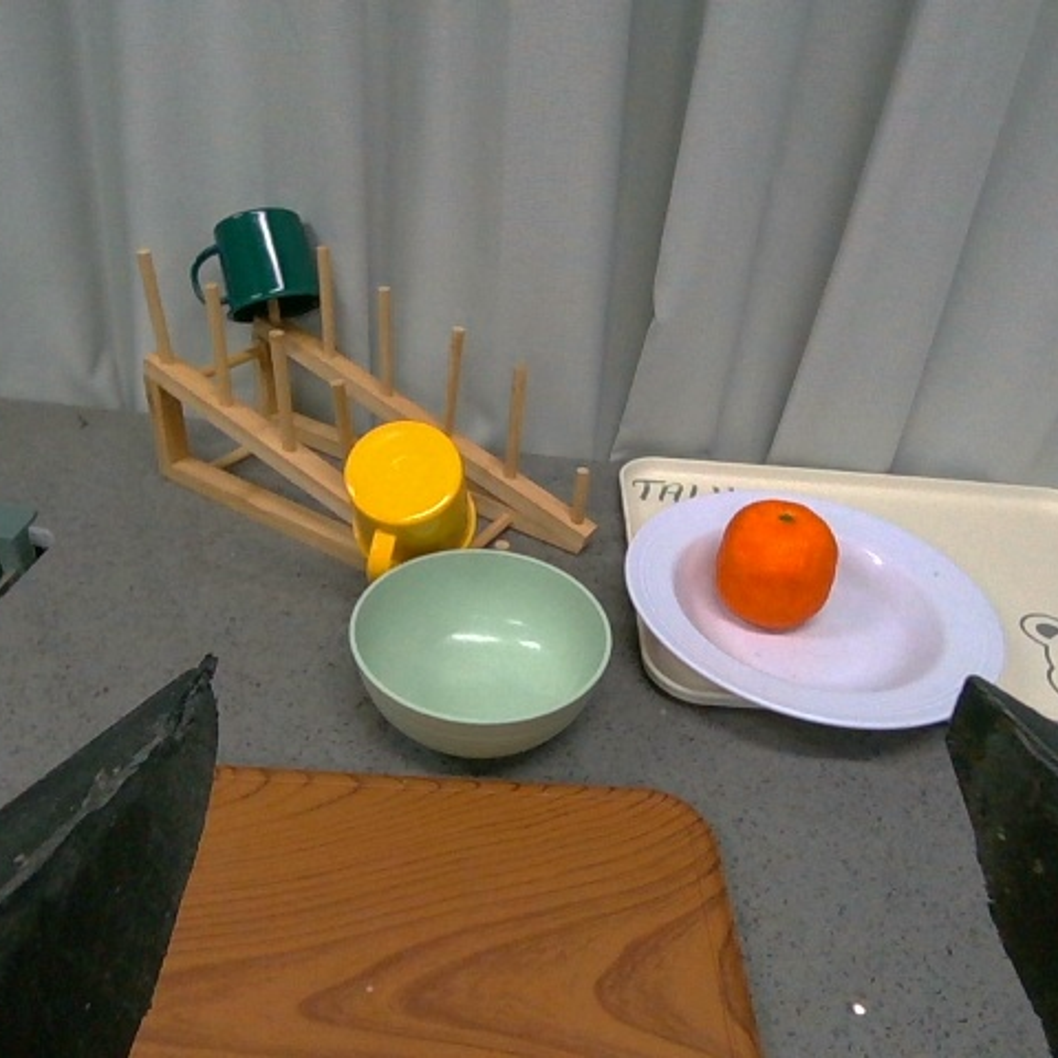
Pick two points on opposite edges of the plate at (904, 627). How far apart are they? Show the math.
Actual size ≈ 23.0 cm
Edge pixels: (629, 554), (1001, 665)
Size in the image = sqrt((1001 - 629)^2 + (665 - 554)^2) = 388 px
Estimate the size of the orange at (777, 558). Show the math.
Actual size ≈ 7.9 cm
Edge pixels: (758, 627), (793, 504)
Size in the image = sqrt((793 - 758)^2 + (627 - 504)^2) = 128 px
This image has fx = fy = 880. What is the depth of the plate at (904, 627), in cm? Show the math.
Depth = focal length * actual size / size in the image = 880 * 23.0 / 388 = 52.2 cm
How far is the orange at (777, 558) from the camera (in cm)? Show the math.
Depth = focal length * actual size / size in the image = 880 * 7.9 / 128 = 54.3 cm
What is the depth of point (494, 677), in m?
0.51
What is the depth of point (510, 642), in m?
0.52
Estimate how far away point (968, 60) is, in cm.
54.7
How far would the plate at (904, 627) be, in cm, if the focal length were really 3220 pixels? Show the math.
Depth = focal length * actual size / size in the image = 3220 * 23.0 / 388 = 190.9 cm
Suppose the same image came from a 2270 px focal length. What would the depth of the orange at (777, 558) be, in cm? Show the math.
Depth = focal length * actual size / size in the image = 2270 * 7.9 / 128 = 140.1 cm
